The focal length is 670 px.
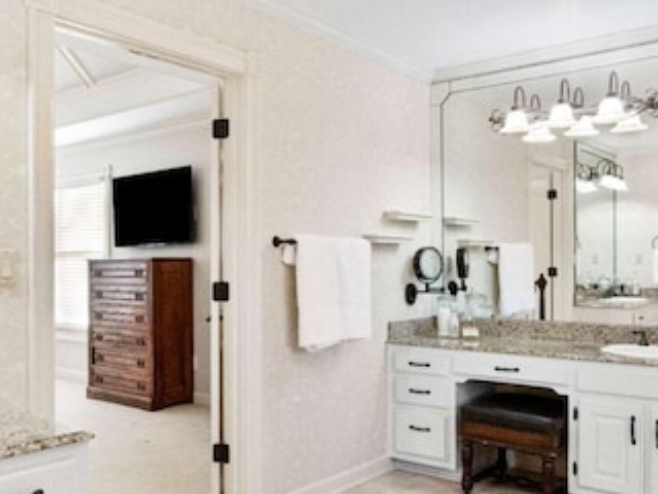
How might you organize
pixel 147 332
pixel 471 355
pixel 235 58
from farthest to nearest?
1. pixel 147 332
2. pixel 471 355
3. pixel 235 58

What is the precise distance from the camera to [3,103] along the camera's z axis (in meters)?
2.14

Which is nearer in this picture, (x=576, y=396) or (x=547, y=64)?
(x=576, y=396)

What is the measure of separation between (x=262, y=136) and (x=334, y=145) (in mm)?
560

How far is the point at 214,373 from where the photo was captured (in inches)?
122

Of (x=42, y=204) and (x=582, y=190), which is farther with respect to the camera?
(x=582, y=190)

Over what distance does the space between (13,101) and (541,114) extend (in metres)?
2.94

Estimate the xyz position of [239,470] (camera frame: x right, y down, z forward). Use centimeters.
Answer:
(-41, 102, 300)

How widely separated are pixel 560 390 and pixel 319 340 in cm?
123

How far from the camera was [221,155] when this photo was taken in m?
3.11

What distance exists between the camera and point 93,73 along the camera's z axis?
16.1ft

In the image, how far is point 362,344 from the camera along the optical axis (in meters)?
3.74

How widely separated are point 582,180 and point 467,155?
0.73m

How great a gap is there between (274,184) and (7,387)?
1511 millimetres

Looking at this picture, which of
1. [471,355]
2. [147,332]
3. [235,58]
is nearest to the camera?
[235,58]

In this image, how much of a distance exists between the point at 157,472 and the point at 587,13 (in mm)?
3393

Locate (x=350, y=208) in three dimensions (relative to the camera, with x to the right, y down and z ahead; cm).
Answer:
(11, -20, 367)

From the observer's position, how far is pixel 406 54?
4.01 meters

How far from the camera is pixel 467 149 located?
4294mm

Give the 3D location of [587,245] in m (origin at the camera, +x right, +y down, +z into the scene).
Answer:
(1.45, 0.00, 3.88)

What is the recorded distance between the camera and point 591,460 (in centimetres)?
326

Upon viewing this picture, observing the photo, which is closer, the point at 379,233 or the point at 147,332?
the point at 379,233

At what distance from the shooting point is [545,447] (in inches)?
128
